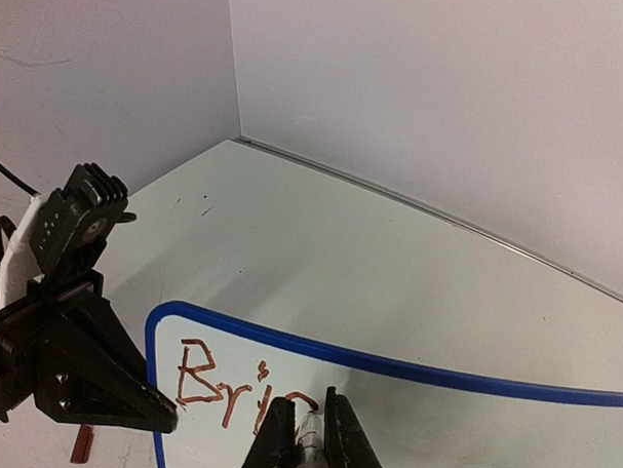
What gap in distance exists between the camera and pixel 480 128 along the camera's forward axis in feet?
1.414

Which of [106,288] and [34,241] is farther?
[106,288]

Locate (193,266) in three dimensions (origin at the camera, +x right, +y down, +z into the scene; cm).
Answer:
(-15.1, 4.1, 43.5)

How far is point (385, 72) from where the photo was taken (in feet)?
1.546

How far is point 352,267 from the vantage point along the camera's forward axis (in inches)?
17.10

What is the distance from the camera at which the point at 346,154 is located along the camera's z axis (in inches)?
23.55

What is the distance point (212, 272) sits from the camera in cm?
42.8

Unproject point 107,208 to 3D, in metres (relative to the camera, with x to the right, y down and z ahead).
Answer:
(-0.089, -0.011, 0.137)

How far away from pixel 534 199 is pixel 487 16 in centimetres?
25.5

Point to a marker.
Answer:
[314, 445]

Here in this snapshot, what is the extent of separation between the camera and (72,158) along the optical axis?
0.450 meters

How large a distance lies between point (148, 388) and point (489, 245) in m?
0.456

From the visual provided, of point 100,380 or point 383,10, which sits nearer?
point 100,380

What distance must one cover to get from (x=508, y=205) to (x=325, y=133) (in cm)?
32.6

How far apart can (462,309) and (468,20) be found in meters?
0.355

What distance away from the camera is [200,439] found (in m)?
0.156

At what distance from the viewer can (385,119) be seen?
516 millimetres

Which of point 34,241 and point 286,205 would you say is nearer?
point 34,241
